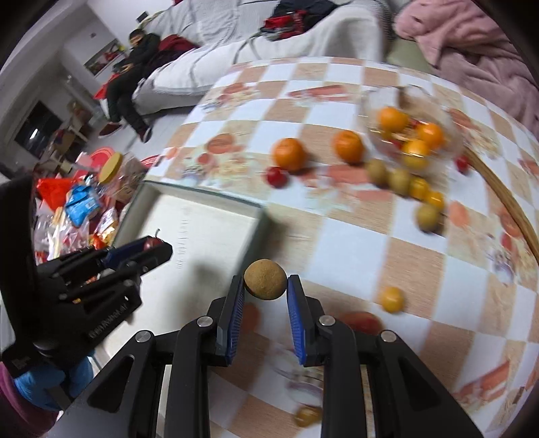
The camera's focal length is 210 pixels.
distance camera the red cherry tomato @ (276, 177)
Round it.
Around 9 inches.
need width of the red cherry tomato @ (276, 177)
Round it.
It's about 1 inch across.
